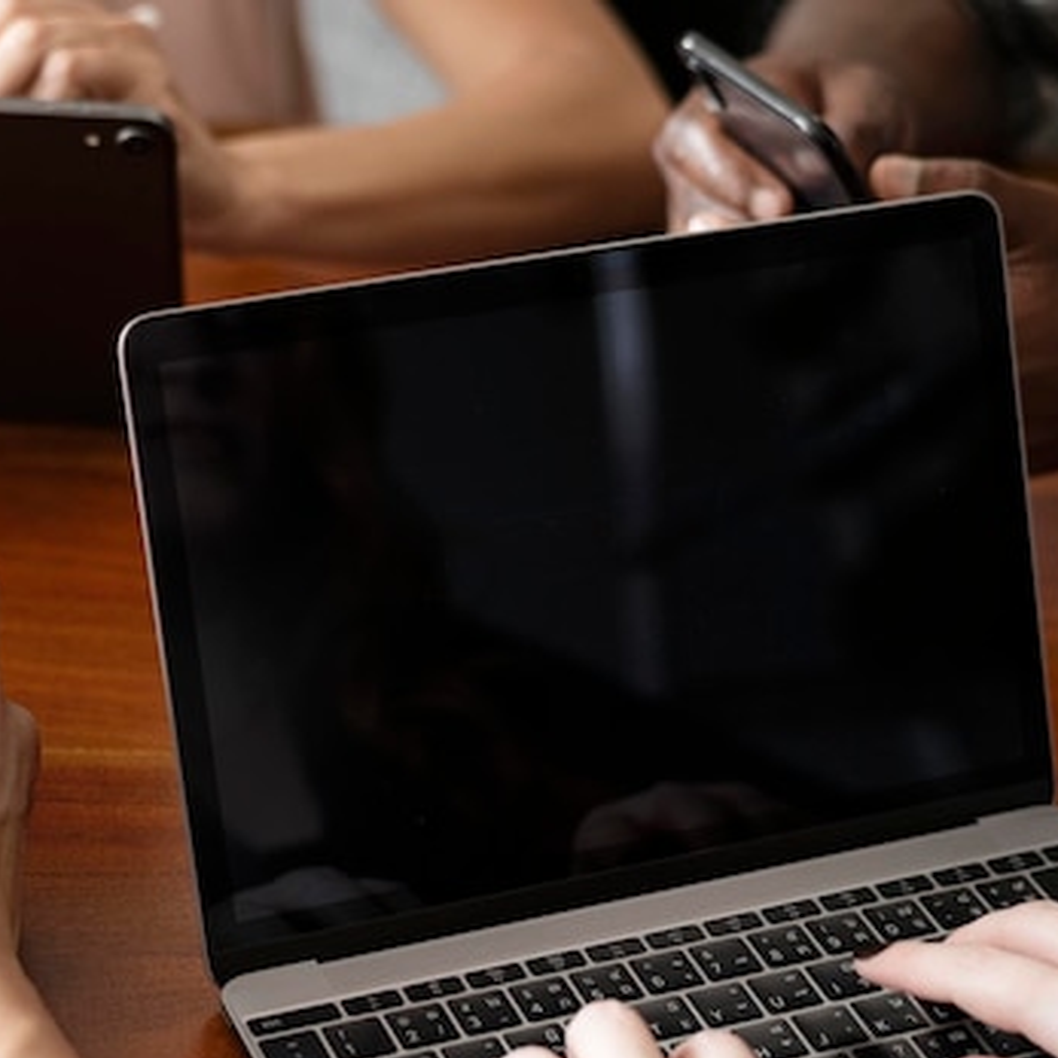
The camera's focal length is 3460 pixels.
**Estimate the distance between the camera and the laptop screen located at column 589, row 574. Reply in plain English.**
The depth is 102.7 cm.

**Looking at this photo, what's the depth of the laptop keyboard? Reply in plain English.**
Maybe 100.2 cm.

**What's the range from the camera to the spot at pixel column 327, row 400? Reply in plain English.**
Looks like 100.3 cm.

